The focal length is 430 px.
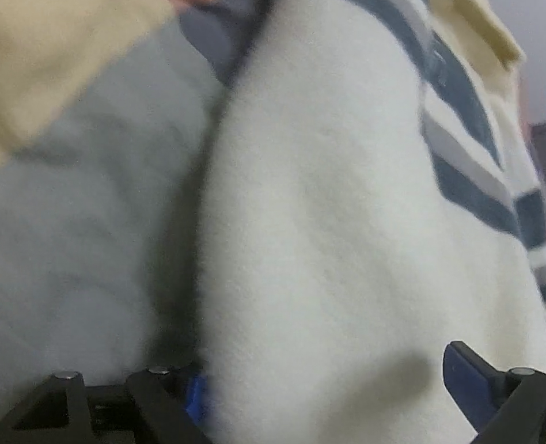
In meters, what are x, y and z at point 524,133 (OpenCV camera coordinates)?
(0.473, -0.177, 0.705)

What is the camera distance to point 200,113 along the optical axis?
0.459 feet

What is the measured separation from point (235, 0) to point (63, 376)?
0.147 m

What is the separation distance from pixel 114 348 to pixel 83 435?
0.051 m

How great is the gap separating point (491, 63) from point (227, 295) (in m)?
0.491

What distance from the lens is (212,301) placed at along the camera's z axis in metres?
0.119

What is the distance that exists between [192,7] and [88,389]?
127mm

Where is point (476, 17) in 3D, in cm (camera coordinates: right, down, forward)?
(22.8, -24.7, 42.2)

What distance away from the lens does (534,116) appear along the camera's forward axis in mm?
1759

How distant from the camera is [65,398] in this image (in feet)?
0.285

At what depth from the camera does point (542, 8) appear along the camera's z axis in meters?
1.360

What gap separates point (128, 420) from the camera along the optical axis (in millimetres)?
92

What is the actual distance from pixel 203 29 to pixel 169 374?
0.380ft

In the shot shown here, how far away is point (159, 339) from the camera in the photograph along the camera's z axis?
0.420 ft

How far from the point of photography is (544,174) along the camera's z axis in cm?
157.7

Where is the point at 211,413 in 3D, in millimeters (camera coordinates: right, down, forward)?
(-18, 50, 105)

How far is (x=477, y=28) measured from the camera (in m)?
0.435
